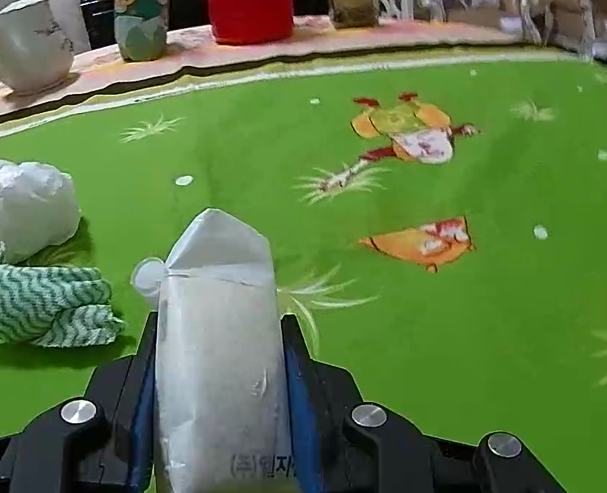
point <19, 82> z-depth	21.0 inches
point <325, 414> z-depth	3.2 inches
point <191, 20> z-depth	78.4 inches
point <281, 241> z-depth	10.3 inches
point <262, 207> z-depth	11.4 inches
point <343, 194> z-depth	11.8 inches
